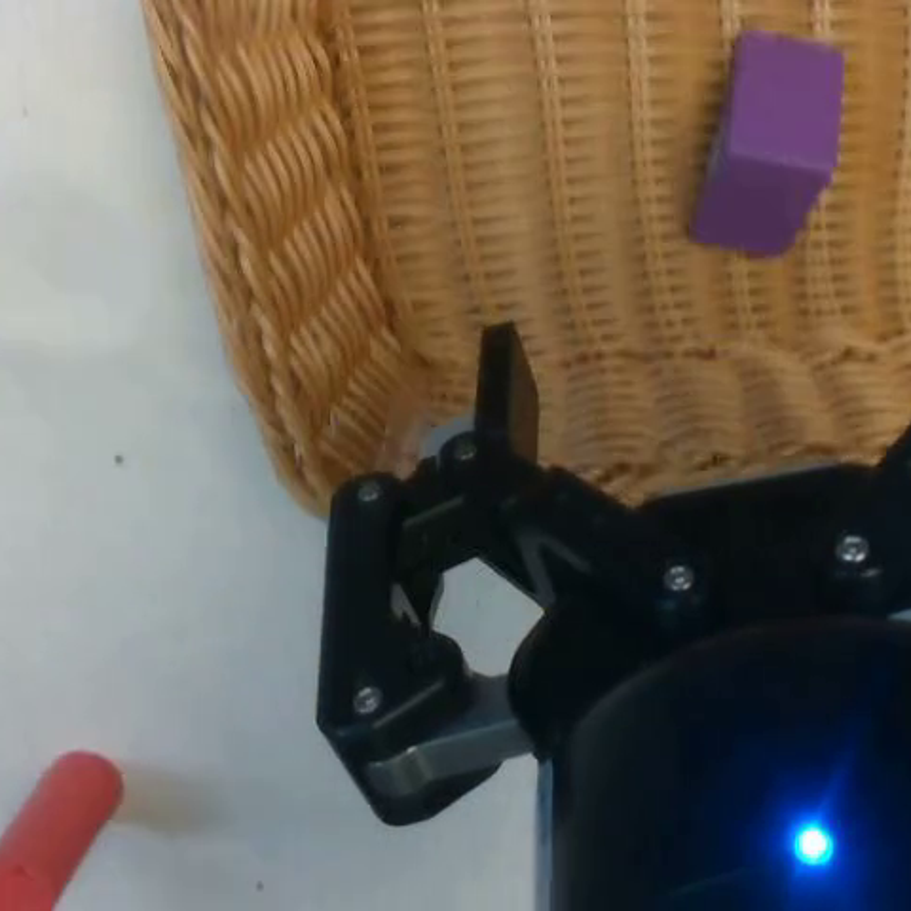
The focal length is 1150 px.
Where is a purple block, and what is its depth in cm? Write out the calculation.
Position in the image: (767, 143)
Endpoints: (748, 252), (802, 39)
Size in pixels = sqrt((802 - 748)**2 + (252 - 39)**2) = 220 px
Real size ~ 5.8 cm
Distance from the camera = focal length * real size / size in pixels = 1150 * 5.8 / 220 = 30.3 cm
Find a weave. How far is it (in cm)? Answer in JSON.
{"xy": [289, 249], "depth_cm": 30.4}
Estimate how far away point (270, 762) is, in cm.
43.0
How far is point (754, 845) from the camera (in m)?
0.104
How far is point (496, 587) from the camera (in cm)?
39.7
